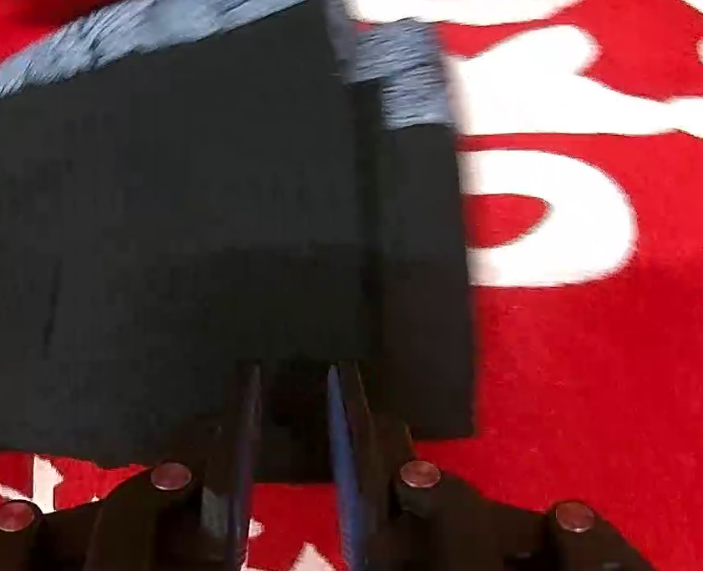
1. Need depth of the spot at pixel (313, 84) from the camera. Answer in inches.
about 7.1 inches
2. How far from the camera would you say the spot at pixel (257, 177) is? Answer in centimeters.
about 17.5 centimeters
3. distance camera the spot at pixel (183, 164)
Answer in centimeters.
about 17.9 centimeters
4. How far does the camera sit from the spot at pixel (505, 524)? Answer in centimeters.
about 7.3 centimeters
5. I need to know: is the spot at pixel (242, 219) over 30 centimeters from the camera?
no
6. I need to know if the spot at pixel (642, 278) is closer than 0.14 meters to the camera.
no
